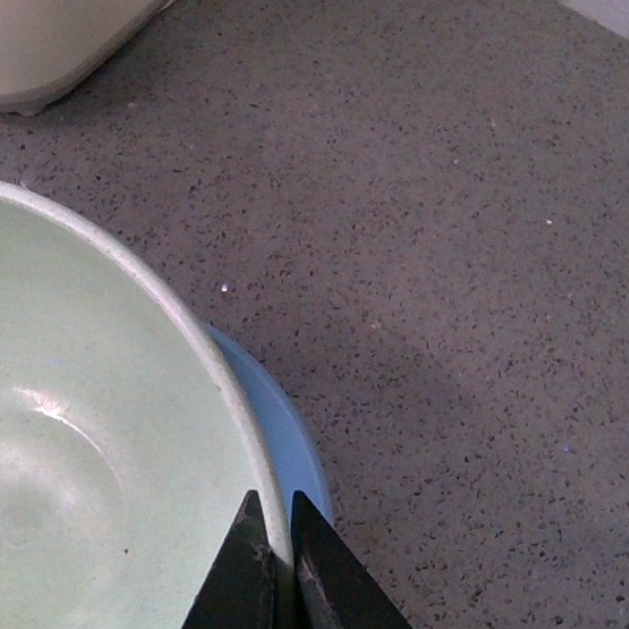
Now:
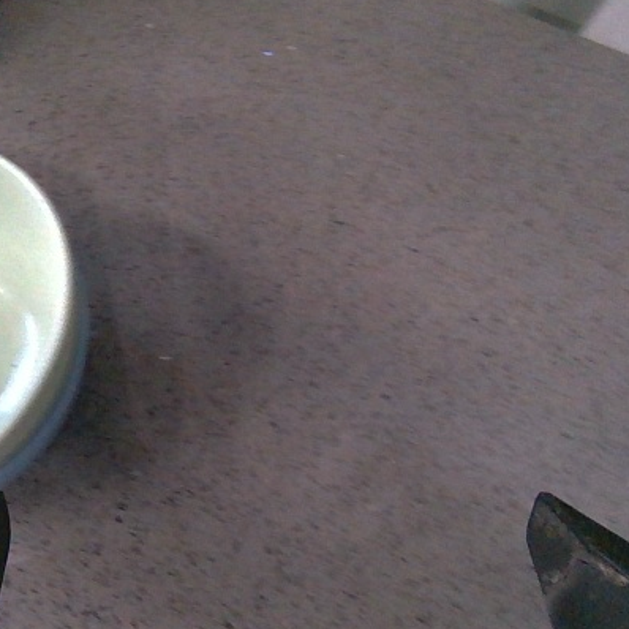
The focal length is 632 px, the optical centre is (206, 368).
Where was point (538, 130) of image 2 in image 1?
out of view
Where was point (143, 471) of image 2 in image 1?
out of view
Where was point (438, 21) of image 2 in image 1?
out of view
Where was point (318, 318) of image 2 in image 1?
[538, 486]
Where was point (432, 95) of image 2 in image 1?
out of view
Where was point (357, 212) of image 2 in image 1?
[579, 349]
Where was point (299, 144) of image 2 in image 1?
[509, 252]
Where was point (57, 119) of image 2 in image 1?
[223, 186]
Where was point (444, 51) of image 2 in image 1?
out of view
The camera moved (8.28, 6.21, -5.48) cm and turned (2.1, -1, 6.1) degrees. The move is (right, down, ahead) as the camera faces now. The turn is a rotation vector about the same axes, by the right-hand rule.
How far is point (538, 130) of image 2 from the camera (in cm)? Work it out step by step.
In image 1: out of view, so can't triangulate
Depth: about 33.5 cm
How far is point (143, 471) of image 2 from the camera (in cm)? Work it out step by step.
In image 1: out of view, so can't triangulate
Depth: about 25.7 cm
